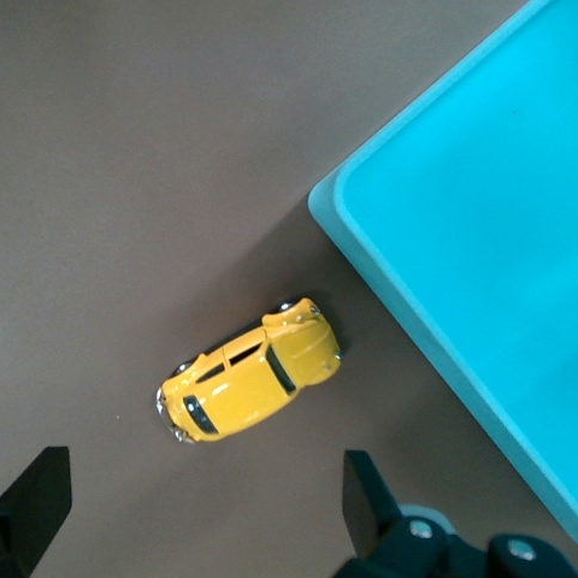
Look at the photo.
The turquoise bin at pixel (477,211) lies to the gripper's right.
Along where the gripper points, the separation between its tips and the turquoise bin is 4.7 inches.
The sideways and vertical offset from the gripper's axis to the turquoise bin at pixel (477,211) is 6.0 inches right and 3.7 inches up.
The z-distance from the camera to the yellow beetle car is 9.7 inches.
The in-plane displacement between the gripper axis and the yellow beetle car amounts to 0.4 inches right and 0.0 inches up.
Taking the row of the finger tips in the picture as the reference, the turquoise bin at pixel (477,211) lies above it.
